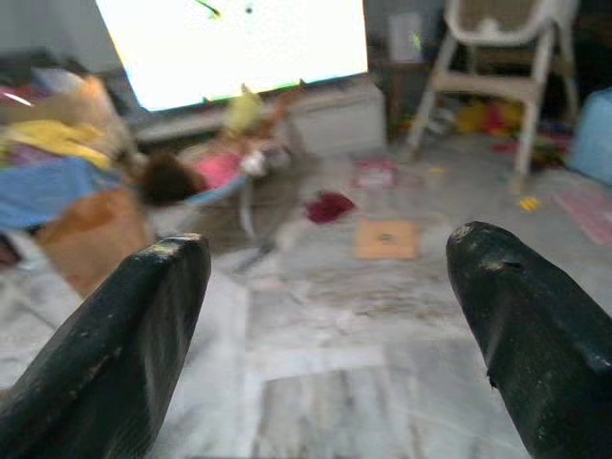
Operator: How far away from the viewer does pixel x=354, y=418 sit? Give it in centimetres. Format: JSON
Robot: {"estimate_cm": 87.6}
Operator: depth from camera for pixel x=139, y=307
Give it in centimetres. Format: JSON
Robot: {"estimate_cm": 6.5}
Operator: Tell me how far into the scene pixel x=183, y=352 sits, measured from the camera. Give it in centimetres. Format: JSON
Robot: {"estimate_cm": 8.6}
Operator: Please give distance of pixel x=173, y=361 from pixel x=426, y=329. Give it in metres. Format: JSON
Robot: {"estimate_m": 1.031}
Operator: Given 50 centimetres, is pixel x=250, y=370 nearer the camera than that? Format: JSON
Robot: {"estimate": false}
